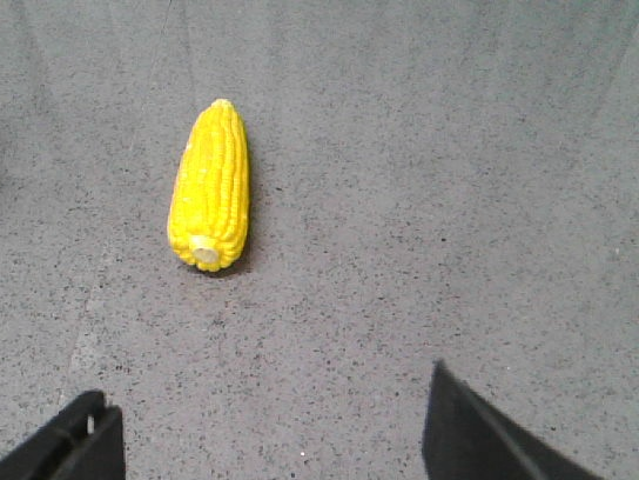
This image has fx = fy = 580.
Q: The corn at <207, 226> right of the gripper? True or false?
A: false
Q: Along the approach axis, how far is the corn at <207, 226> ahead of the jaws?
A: 9.6 inches from the fingertips.
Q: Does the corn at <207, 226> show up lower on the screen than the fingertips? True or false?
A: False.
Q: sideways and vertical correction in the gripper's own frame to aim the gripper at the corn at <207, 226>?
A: You'd move 1.5 inches left and 1.2 inches down.
